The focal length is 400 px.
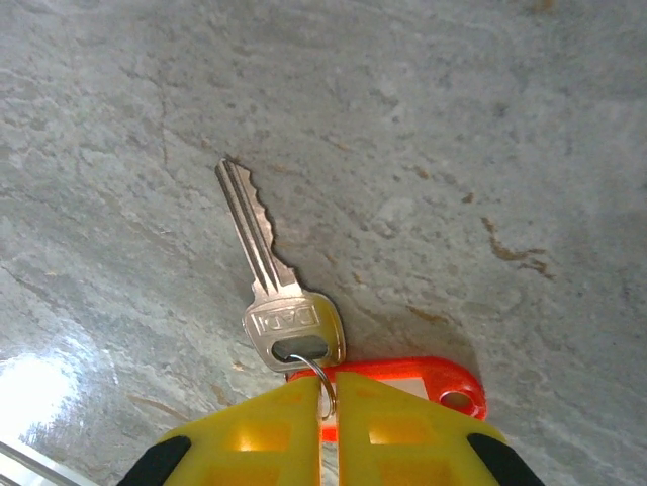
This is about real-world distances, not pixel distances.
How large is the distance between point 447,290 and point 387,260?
13 mm

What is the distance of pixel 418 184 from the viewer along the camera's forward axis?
0.07m

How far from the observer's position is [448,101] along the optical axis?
66mm

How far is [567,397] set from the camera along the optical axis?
0.255ft

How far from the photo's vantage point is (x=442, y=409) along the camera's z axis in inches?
2.83

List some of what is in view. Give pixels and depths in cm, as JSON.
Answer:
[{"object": "keys", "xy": [294, 330], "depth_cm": 9.4}]

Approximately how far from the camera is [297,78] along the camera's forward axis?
0.242 feet

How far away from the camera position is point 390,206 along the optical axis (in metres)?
0.08

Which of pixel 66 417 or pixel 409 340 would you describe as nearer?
pixel 409 340

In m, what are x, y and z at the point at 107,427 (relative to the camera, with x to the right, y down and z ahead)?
(-0.081, 0.069, 0.146)

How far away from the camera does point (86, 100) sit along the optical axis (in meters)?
0.09

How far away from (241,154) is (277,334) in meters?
0.04

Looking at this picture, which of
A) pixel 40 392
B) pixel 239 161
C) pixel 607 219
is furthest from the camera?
pixel 40 392

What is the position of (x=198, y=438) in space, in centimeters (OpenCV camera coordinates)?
(-2.1, 3.2, 6.4)

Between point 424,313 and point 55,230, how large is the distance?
10.7cm

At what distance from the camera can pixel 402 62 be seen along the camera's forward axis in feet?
0.22

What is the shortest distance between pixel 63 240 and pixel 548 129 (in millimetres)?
126

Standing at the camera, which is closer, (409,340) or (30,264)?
(409,340)
